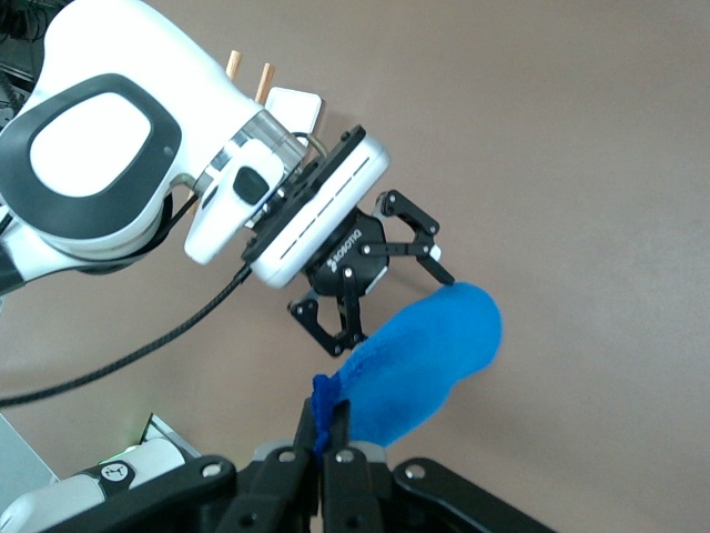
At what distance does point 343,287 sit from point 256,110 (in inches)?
5.67

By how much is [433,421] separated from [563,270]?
0.257 meters

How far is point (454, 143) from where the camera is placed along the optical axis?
0.594 metres

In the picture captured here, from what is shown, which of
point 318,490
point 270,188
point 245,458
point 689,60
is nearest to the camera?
point 318,490

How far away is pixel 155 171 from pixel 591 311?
1.577 ft

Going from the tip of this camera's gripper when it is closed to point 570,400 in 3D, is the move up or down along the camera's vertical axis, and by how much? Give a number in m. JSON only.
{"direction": "down", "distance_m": 0.097}

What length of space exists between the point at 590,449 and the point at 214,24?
92.8cm

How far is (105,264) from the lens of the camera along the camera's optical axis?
0.982 ft

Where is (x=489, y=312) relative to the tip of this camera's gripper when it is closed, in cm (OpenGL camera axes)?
(8.3, 3.6, -7.0)

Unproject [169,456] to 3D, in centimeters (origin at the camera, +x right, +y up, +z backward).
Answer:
(-31.9, -31.9, -72.0)

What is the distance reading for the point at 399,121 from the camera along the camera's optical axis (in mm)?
632

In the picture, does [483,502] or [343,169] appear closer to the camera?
[483,502]

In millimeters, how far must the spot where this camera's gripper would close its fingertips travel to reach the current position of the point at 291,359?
528

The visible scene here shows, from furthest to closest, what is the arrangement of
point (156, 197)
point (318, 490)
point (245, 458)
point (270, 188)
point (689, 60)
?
point (245, 458) → point (689, 60) → point (270, 188) → point (156, 197) → point (318, 490)

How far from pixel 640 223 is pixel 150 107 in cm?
51.0

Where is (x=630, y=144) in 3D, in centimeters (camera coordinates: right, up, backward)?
(32.2, 14.5, -50.1)

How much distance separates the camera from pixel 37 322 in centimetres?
98.2

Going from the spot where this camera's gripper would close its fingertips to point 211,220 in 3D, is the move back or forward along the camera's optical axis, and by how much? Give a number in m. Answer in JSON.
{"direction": "forward", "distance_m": 0.138}

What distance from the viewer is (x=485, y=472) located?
1.769ft

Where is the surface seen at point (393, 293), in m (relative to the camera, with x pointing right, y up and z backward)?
(0.051, -0.036, -0.615)

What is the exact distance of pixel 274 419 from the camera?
0.680 m

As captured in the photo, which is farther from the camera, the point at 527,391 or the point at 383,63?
the point at 383,63

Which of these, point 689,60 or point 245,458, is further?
point 245,458

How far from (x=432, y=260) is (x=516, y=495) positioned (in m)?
0.352

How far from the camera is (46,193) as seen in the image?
0.820 feet

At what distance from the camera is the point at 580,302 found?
0.510 meters

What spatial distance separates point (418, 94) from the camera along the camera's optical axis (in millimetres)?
622
